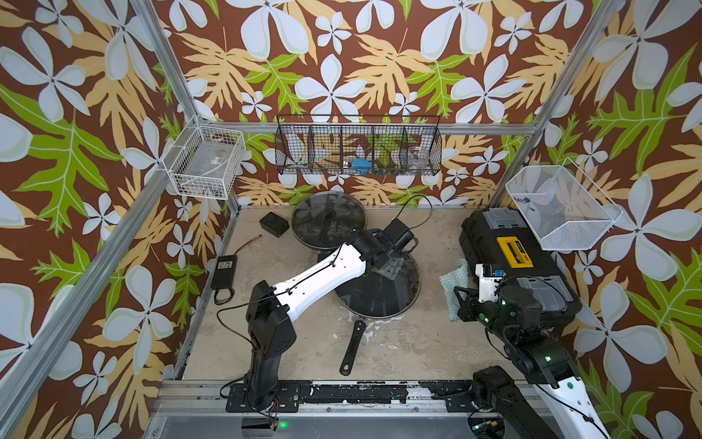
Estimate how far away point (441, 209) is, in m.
1.25
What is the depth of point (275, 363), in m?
0.59
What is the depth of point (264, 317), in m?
0.51
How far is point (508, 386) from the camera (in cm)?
64.6
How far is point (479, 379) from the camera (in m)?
0.68
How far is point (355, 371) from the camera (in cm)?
80.9
